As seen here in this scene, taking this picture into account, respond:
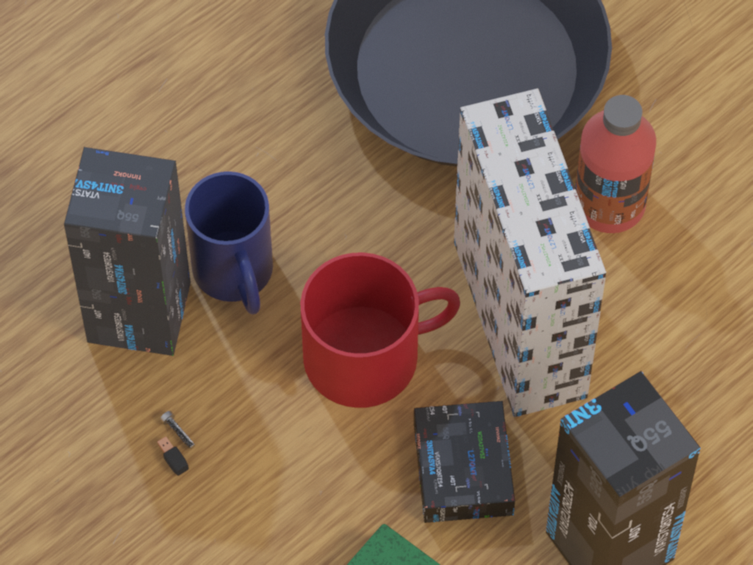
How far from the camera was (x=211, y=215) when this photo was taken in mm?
2290

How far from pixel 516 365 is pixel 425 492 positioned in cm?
12.1

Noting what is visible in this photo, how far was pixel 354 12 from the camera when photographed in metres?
2.401

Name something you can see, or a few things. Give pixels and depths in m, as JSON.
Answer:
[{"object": "bolt", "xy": [176, 428], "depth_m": 2.233}, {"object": "box", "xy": [621, 479], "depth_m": 1.995}]

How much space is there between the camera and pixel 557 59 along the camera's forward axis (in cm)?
240.2

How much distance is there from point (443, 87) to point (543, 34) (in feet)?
0.333

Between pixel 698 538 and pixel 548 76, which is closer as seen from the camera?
pixel 698 538

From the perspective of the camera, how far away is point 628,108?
2.217 m

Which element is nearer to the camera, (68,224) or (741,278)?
(68,224)

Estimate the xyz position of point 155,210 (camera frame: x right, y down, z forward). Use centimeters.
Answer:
(-16.5, -5.3, 211.2)

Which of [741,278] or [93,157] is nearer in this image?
[93,157]

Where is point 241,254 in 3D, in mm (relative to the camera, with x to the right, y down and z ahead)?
(-106, -22, 2223)

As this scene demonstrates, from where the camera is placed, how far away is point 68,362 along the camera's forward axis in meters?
2.271

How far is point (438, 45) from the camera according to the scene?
240.9 cm

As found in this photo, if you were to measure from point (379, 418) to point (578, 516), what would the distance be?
217mm

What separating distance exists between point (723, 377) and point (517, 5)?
387mm

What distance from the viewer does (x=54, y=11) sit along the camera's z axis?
2.430 meters

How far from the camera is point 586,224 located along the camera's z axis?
2.089 m
